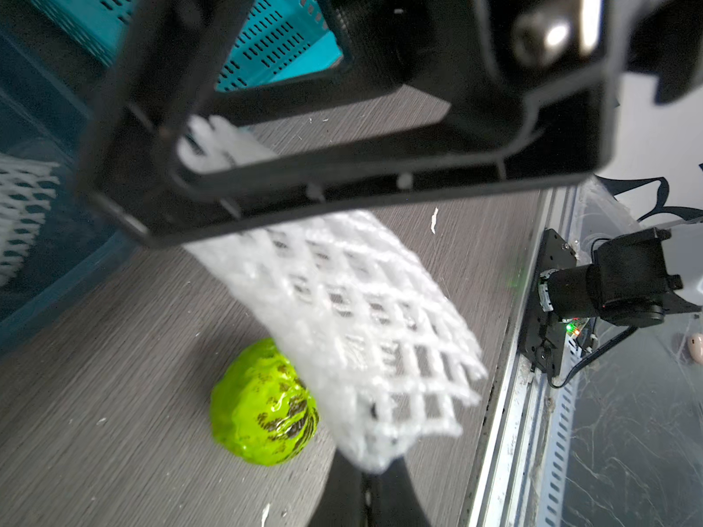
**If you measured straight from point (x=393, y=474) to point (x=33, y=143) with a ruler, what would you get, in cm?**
The distance is about 28.7 centimeters.

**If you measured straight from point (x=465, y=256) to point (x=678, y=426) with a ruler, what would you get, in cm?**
The distance is about 50.8 centimeters.

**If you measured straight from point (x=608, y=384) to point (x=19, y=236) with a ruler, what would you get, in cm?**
The distance is about 66.3 centimeters.

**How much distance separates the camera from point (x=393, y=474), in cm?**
6.7 centimeters.

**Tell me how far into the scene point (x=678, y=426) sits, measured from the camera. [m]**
It's about 0.490 meters away.

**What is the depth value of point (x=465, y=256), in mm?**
The depth is 371 millimeters.

